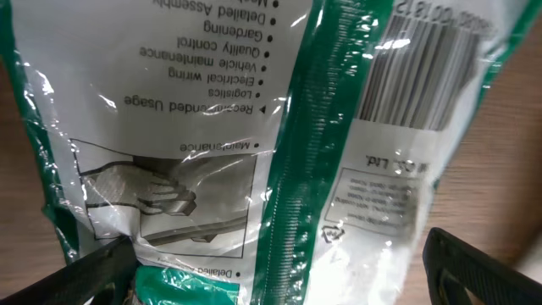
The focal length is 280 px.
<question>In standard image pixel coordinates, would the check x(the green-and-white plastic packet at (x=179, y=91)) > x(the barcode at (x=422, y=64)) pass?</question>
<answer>No.</answer>
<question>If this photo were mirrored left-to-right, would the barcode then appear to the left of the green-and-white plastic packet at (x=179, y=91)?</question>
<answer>Yes.</answer>
